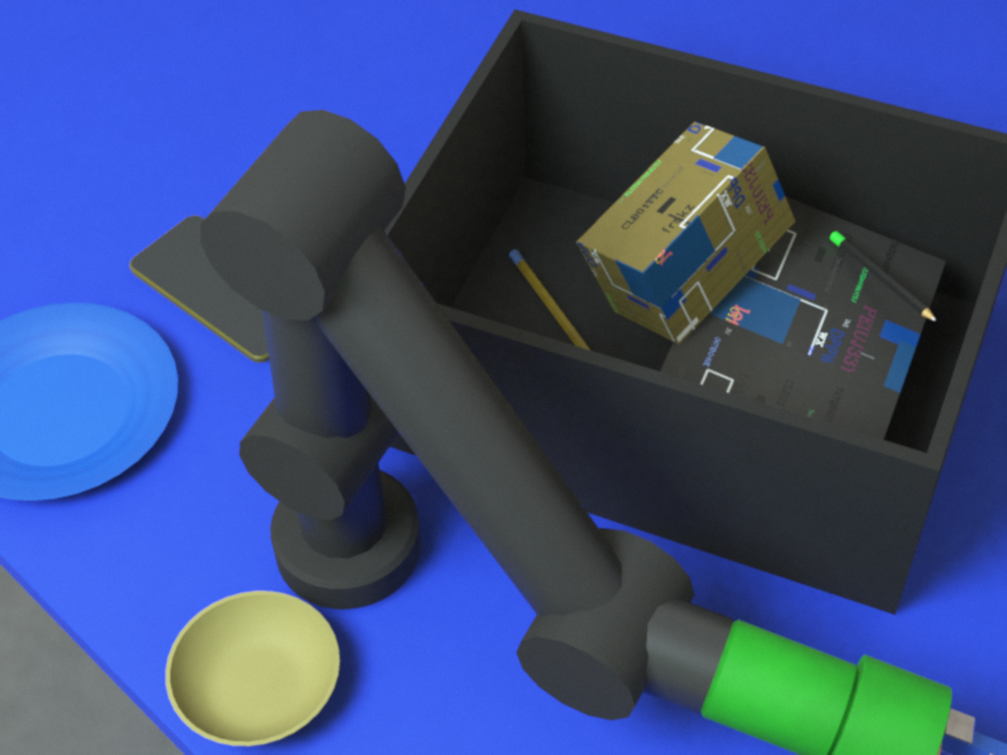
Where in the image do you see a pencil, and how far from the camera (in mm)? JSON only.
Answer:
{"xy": [881, 275], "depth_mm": 1211}

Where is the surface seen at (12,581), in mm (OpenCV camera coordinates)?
(-615, 255, 2119)

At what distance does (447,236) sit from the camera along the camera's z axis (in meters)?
1.263

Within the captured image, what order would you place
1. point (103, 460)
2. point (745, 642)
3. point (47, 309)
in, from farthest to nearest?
point (47, 309)
point (103, 460)
point (745, 642)

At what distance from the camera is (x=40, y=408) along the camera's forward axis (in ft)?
4.164

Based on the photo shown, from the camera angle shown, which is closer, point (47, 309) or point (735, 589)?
point (735, 589)

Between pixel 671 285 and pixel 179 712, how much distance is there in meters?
0.428

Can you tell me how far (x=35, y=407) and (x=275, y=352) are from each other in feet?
1.199

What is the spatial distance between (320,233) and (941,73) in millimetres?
791

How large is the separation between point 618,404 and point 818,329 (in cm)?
19.2

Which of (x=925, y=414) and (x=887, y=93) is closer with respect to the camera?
(x=925, y=414)

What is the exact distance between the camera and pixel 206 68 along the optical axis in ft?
4.941

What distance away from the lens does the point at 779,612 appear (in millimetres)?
1148

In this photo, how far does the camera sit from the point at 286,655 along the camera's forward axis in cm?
113.4

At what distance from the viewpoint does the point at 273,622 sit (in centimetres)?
114.1

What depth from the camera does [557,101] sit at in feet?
4.348

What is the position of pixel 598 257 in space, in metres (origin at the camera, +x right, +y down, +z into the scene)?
(0.065, -0.083, 1.162)

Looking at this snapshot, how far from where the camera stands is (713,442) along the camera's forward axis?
3.544 ft
